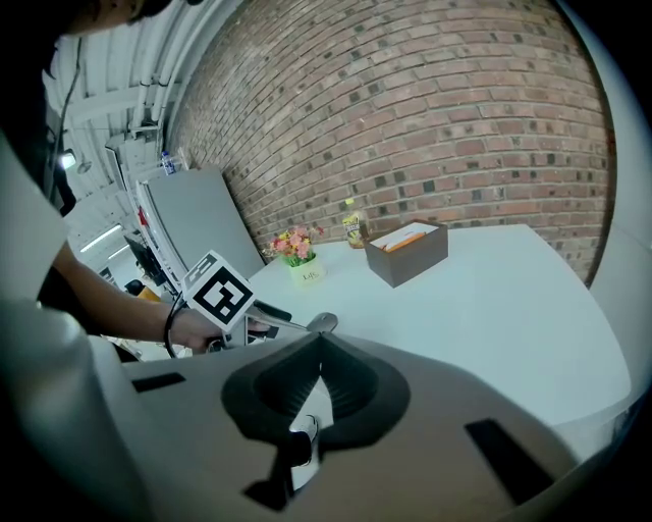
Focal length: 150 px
* **camera depth of the point at x=323, y=308:** 391 millimeters.
* **camera depth of the point at x=209, y=282:** 147 millimeters.
* **camera depth of the point at x=221, y=209:** 916 millimeters.
